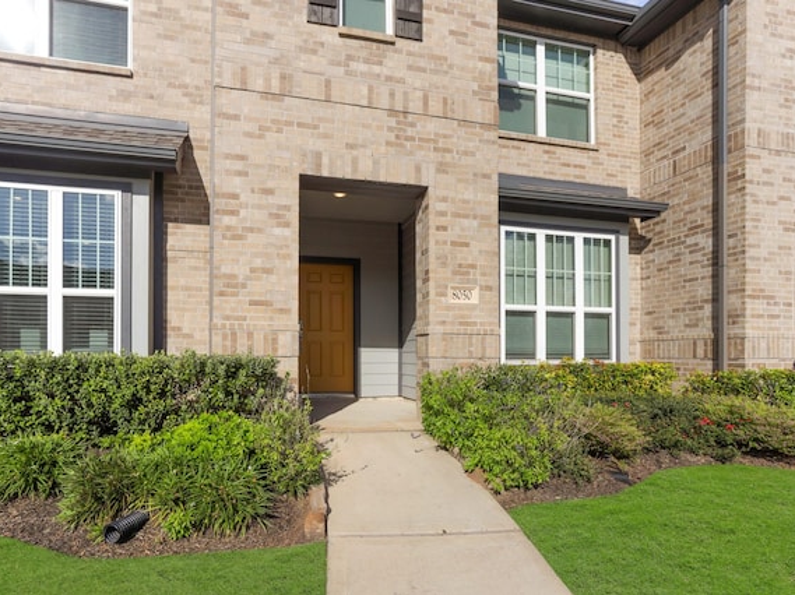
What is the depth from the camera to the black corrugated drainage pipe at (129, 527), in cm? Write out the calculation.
Edges: (104, 539), (150, 516)
True span across the view ≈ 37.2 cm
Apparent span = sqrt((150 - 104)^2 + (539 - 516)^2) = 51 px
Focal length ≈ 570 px
Depth = focal length * true span / apparent span = 570 * 37.2 / 51 = 415.8 cm
